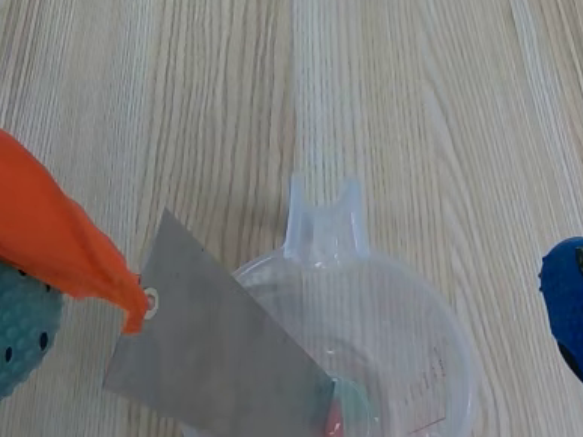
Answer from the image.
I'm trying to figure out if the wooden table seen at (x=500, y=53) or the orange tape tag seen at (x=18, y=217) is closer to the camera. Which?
The orange tape tag
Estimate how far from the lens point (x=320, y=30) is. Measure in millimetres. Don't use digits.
Three hundred sixty-five millimetres
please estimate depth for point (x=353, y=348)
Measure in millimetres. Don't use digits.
Two hundred seventy-six millimetres
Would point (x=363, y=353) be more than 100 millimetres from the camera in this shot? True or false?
True
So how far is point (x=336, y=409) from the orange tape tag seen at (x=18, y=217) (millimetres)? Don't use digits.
Two hundred millimetres
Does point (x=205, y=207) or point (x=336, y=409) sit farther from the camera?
Point (x=205, y=207)
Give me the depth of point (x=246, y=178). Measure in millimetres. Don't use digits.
Three hundred nineteen millimetres
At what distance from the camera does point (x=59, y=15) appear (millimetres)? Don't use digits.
Three hundred seventy millimetres
